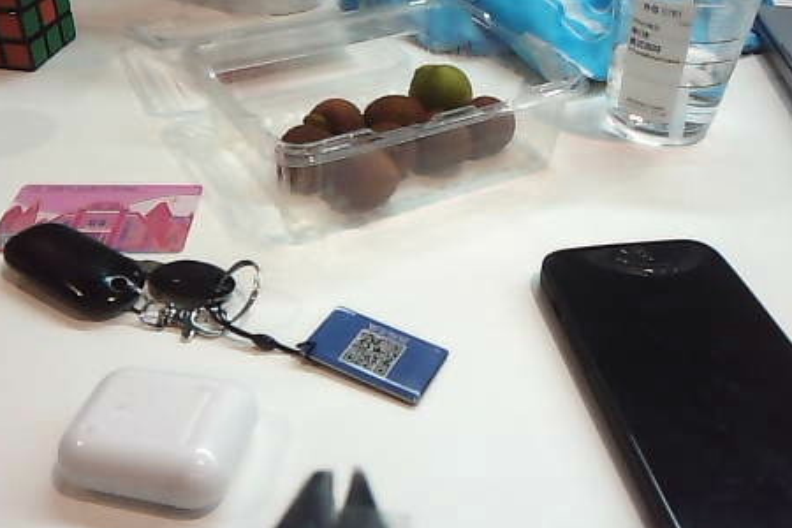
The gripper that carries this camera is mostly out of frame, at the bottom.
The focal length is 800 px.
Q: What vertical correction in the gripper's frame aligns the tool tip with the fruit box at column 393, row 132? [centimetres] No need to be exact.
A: For the arm to point straight at the fruit box at column 393, row 132, its up/down shift in the gripper's frame is 7 cm down.
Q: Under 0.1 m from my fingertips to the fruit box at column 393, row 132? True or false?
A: false
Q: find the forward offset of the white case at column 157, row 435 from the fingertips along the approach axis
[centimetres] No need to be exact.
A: Looks like 11 cm.
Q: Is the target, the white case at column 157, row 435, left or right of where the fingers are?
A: For the white case at column 157, row 435, it's left.
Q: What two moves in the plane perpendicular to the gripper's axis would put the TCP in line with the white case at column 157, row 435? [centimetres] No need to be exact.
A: It's 7 cm to the left and 10 cm down in the gripper's frame.
